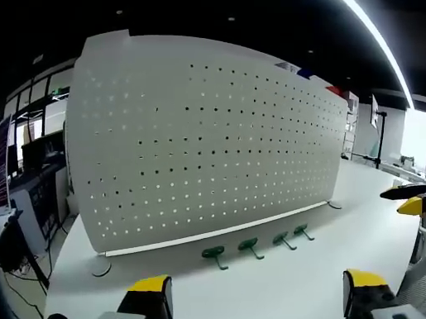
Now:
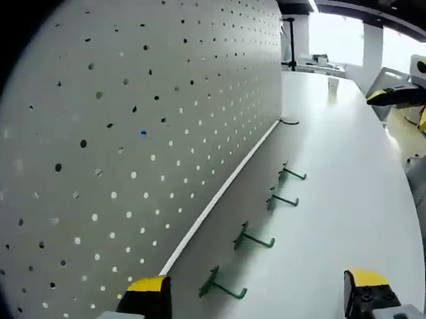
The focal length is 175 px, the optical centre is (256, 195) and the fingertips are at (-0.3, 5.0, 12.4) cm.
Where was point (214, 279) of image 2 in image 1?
[217, 254]
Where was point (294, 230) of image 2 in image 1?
[280, 259]
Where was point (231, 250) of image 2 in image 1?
[236, 248]
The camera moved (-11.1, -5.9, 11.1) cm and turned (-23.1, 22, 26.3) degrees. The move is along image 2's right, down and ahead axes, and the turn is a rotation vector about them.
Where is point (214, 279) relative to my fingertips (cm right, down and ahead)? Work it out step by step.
In image 1: (217, 254)
Lens distortion: significant, but it mostly cancels in the depth
Without the rotation = (217, 254) rotated by (23.1, -22, -26.3) degrees = (162, 214)
Disparity in y = 214 - 279 = -65 px
Pixels from centre = 214 - 195 = 19 px
Depth = (focal length * move down - pixels from centre * move ahead) / disparity = (175 * (-5.9) - 19 * 11.1) / (-65) = (-1032.5 - 210.9) / (-65) = -1243.4 / (-65) = 19.1 cm
Right of the camera: about -5.1 cm
Down from the camera: about 10.2 cm
From the fingertips = (right, down, depth) - fingertips = (-5.1, 10.2, 19.1) - (-0.3, 5.0, 12.4) = (-4.8, 5.2, 6.7) cm
Would closing now pinch that exact spot? no
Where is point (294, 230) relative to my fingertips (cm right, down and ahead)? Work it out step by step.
In image 1: (280, 259)
Lens distortion: small
Without the rotation = (280, 259) rotated by (23.1, -22, -26.3) degrees = (223, 186)
Disparity in x = 223 - 294 = -71 px
Pixels from centre = 223 - 256 = -33 px
Depth = (focal length * move right - pixels from centre * move ahead) / disparity = (175 * (-11.1) - (-33) * 11.1) / (-71) = (-1942.5 - (-366.3)) / (-71) = -1576.2 / (-71) = 22.2 cm
Right of the camera = (x - centre x) * depth / focal length = (294 - 256) * 22.2 / 175 = 4.8 cm
Down from the camera = (y - centre y) * depth / focal length = (230 - 195) * 22.2 / 175 = 4.4 cm
From the fingertips = (right, down, depth) - fingertips = (4.8, 4.4, 22.2) - (-0.3, 5.0, 12.4) = (5.1, -0.6, 9.8) cm
Would closing now pinch that exact spot? no
